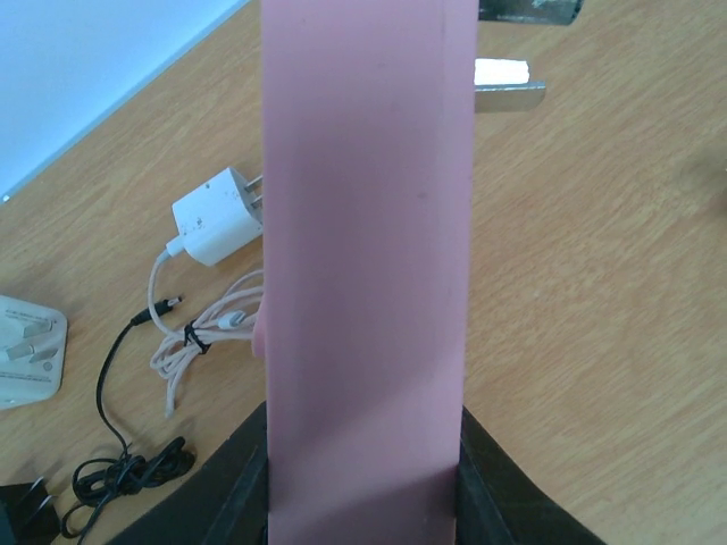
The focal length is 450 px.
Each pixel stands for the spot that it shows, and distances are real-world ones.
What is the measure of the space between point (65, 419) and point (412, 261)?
11.57 inches

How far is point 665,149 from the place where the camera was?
20.1cm

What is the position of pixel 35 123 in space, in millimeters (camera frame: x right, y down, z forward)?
(-268, -121, 364)

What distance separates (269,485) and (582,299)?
0.167 meters

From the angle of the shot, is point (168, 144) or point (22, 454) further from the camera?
point (168, 144)

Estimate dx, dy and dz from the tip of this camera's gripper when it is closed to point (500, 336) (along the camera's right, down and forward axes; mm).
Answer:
(62, -4, 104)

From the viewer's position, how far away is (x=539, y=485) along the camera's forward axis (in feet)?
0.575

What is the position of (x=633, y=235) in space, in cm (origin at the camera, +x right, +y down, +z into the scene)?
(12.0, -1.5, 19.4)

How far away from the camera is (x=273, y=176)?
6.3cm

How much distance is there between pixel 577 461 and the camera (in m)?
0.173

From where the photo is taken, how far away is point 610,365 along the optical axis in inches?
7.11

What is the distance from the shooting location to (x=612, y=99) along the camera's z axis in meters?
0.218

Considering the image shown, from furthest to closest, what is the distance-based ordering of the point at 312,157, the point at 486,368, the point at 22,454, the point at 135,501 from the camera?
the point at 22,454 > the point at 135,501 > the point at 486,368 > the point at 312,157

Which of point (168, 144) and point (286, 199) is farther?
point (168, 144)

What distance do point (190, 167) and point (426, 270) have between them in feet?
0.928

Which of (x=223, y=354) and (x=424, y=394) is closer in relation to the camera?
(x=424, y=394)

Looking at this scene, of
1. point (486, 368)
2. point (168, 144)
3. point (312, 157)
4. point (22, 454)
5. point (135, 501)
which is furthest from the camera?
point (168, 144)

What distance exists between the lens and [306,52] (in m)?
0.060

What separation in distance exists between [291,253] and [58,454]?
0.284 m

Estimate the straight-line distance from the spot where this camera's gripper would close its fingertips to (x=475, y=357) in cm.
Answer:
11.7

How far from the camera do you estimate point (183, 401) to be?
0.244 meters

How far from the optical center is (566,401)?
182 millimetres

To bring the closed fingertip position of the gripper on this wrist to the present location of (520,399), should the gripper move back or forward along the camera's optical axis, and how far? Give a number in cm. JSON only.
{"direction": "forward", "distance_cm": 9.2}

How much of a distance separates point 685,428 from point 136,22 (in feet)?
1.410

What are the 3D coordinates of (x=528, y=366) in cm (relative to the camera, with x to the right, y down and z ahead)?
(7.3, 4.2, 19.1)

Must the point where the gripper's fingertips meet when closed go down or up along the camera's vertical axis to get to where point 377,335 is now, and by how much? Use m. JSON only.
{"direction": "up", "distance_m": 0.025}

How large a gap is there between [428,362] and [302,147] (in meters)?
0.035
